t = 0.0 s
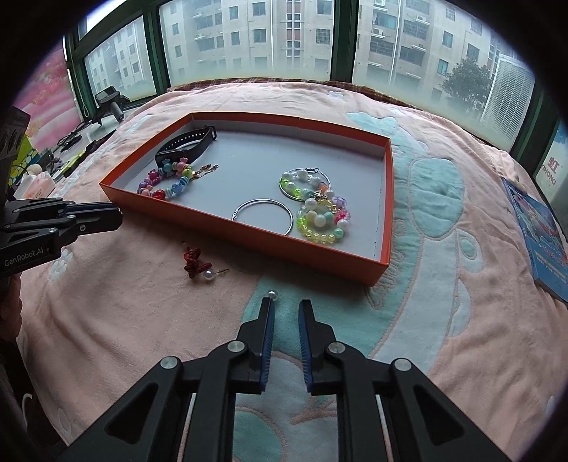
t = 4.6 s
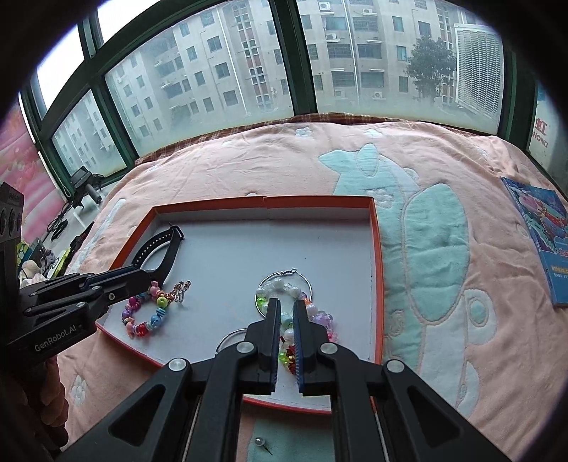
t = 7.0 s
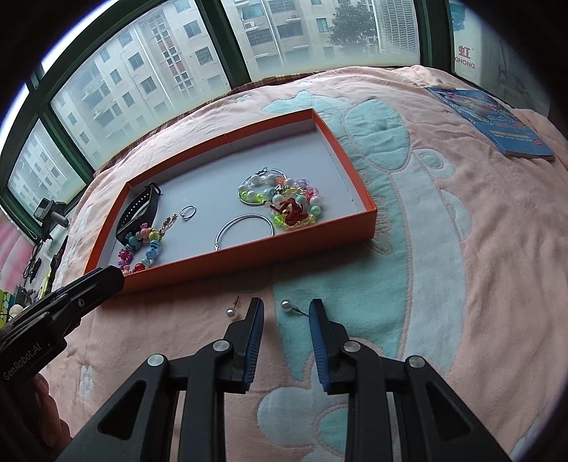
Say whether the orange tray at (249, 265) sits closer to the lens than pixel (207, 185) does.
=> yes
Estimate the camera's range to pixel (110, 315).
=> I'd say 164 millimeters.
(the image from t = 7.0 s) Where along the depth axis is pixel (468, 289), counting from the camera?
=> It's roughly 101 millimeters from the lens.
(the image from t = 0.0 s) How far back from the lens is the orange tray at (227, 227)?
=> The depth is 142 millimeters.
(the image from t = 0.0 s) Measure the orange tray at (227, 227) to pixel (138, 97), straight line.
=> ~951 millimeters
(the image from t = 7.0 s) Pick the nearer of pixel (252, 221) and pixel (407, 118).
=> Pixel (252, 221) sits closer.
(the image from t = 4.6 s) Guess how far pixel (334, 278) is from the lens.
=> Somewhere near 183 millimeters.
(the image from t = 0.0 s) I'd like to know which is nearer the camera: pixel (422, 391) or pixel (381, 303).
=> Pixel (422, 391).
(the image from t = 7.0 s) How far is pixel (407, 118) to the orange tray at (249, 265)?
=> 282 millimeters or so.
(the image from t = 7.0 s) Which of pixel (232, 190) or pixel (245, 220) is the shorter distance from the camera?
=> I'd say pixel (245, 220).
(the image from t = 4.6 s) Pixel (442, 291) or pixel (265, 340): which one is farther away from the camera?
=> Pixel (442, 291) is the more distant one.
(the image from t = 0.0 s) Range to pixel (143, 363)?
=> I'd estimate 104 millimeters.
